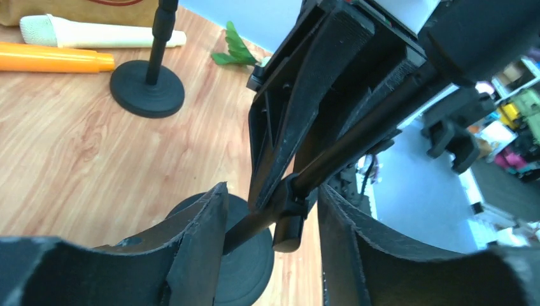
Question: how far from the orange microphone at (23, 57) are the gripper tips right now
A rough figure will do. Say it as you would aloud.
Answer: three hundred ninety-four millimetres

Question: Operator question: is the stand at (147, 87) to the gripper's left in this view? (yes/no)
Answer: yes

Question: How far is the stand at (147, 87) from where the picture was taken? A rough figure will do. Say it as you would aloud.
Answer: four hundred twenty-one millimetres

